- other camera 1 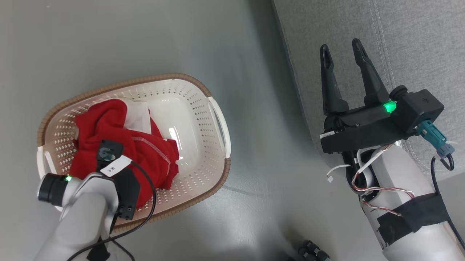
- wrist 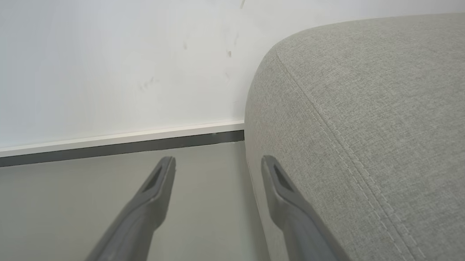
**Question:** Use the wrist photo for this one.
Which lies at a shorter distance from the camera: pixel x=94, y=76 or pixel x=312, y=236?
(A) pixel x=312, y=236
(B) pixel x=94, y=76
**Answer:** A

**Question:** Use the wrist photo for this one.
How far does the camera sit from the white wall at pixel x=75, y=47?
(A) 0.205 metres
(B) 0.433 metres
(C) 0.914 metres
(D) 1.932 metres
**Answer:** B

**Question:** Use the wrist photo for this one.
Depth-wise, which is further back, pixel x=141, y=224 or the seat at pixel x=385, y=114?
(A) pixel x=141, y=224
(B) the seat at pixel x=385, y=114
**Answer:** B

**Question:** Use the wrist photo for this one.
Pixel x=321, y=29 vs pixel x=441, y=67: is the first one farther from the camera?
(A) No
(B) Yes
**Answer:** B

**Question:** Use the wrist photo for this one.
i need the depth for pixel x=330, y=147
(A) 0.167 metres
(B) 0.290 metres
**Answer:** A

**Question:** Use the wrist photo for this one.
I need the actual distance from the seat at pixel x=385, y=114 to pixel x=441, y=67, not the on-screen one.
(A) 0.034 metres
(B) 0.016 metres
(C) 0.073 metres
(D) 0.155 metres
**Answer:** C

